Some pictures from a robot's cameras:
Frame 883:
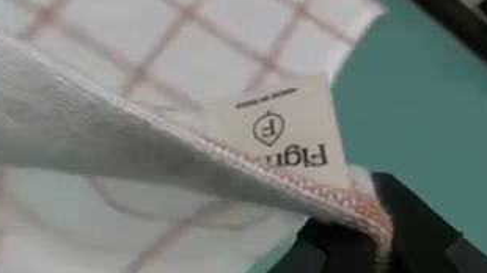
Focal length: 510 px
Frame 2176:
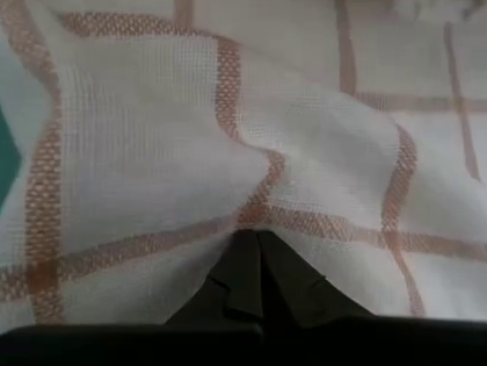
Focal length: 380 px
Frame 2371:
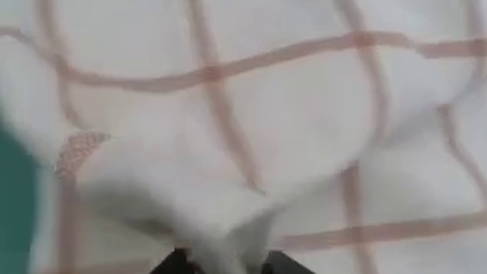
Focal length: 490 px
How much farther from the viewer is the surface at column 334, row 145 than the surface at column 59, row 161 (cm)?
Just about 4.4 centimetres.
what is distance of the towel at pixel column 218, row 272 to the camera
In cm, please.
The towel at pixel column 218, row 272 sits about 10.9 centimetres away.
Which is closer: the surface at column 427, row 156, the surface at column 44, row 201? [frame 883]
The surface at column 44, row 201, it seems.
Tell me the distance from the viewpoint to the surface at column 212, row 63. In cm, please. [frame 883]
Maybe 35.2 centimetres.
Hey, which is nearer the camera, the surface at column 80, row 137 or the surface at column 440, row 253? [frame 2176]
The surface at column 80, row 137.
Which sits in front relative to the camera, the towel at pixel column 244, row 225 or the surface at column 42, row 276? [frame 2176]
The surface at column 42, row 276 is closer.
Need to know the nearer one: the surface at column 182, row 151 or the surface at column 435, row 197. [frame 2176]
The surface at column 182, row 151, I think.
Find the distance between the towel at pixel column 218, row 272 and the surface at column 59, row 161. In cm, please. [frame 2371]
Around 6.6 centimetres.
